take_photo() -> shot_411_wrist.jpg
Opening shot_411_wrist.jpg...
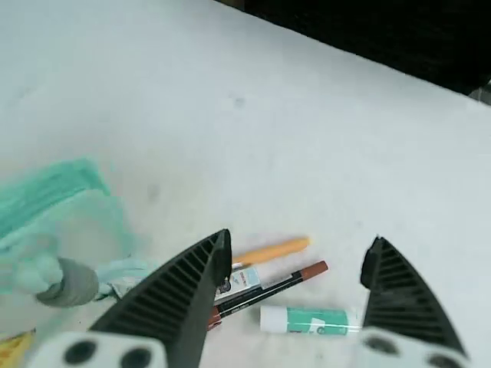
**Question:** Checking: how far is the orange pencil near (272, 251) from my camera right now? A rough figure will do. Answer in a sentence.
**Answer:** In camera coordinates, the orange pencil near (272, 251) has a depth of 31 cm.

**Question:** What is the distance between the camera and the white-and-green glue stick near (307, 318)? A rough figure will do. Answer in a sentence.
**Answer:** Measured from the camera, the white-and-green glue stick near (307, 318) is 28 cm away.

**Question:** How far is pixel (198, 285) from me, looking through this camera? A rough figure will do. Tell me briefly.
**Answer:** The depth at pixel (198, 285) is 10 cm.

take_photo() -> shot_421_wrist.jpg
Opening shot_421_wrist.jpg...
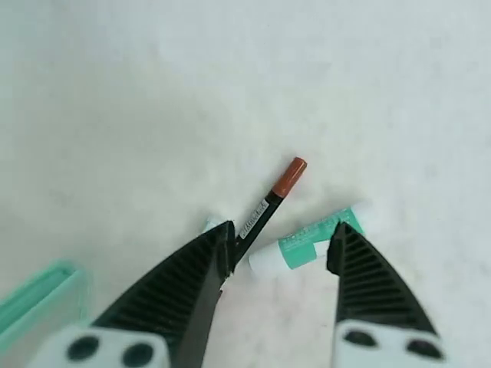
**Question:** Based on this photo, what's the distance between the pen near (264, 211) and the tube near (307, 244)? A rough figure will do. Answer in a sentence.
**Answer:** The distance separating the pen near (264, 211) and the tube near (307, 244) is roughly 3 cm.

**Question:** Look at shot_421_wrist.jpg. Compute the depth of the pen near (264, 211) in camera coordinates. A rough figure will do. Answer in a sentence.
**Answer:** From the look of it, the pen near (264, 211) is 22 cm from the camera.

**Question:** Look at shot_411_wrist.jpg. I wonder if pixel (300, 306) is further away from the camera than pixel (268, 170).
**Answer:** no

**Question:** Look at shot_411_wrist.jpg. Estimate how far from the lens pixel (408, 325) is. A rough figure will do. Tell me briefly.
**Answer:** From the lens, pixel (408, 325) is about 8 cm away.

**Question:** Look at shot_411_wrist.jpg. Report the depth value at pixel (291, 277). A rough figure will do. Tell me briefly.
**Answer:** Measured from the camera, pixel (291, 277) is 30 cm away.

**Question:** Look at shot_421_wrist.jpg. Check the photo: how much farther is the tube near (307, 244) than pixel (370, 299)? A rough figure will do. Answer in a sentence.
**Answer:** The front-to-back separation from pixel (370, 299) back to the tube near (307, 244) is 12 cm.

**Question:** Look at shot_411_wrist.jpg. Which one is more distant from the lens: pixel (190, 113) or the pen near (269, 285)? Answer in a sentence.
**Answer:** Between pixel (190, 113) and the pen near (269, 285), the one lying at greater depth is pixel (190, 113).

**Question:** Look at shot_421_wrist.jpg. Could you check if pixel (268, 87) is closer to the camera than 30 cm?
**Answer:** yes

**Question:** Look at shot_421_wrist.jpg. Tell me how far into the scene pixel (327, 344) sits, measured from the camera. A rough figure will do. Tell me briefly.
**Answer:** Pixel (327, 344) has a depth from the camera of 24 cm.

